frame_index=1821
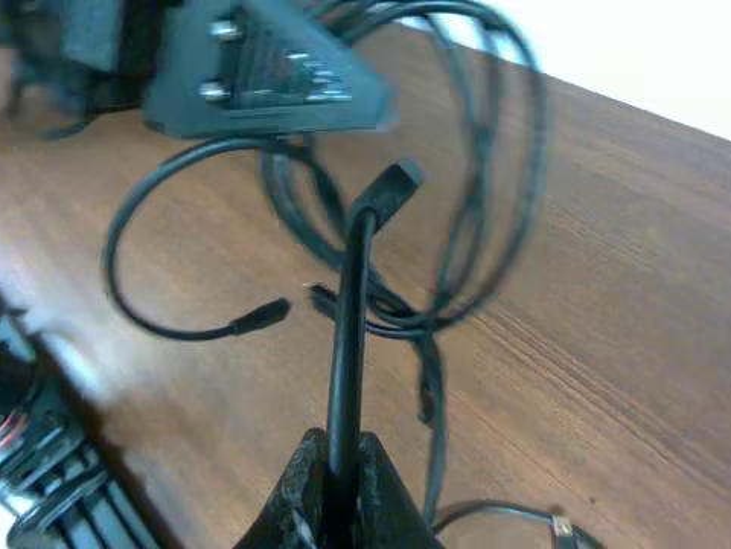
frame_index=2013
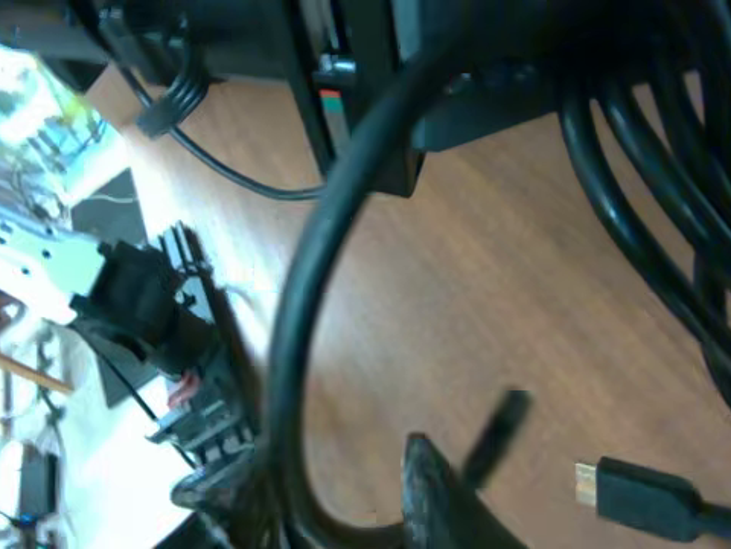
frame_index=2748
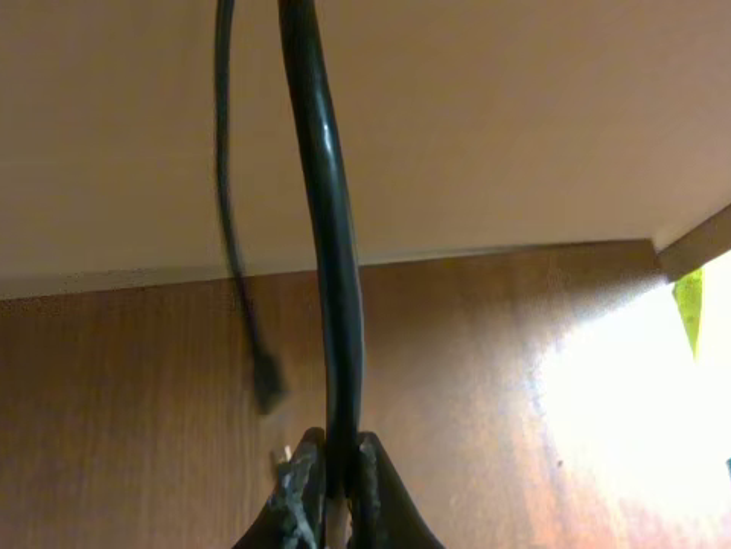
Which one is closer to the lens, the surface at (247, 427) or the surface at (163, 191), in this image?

The surface at (163, 191).

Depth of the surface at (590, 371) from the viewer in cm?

43.8 cm.

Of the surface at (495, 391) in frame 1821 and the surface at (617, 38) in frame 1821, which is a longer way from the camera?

The surface at (617, 38) in frame 1821.

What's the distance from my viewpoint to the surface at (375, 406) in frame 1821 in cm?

45.1 cm.

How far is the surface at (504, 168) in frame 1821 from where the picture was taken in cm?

62.1 cm.

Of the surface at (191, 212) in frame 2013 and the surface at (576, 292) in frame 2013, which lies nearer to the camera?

The surface at (576, 292) in frame 2013.

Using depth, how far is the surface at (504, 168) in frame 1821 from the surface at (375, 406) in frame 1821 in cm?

34.6 cm.

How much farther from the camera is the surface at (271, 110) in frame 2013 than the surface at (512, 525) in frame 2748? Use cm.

32.1 cm.

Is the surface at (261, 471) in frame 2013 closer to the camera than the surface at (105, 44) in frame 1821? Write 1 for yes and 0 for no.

1

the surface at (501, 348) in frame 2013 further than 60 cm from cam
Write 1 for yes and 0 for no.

0

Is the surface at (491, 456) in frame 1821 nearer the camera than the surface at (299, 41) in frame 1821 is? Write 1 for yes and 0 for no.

0

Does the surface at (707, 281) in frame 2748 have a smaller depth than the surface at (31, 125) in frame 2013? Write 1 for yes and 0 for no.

1

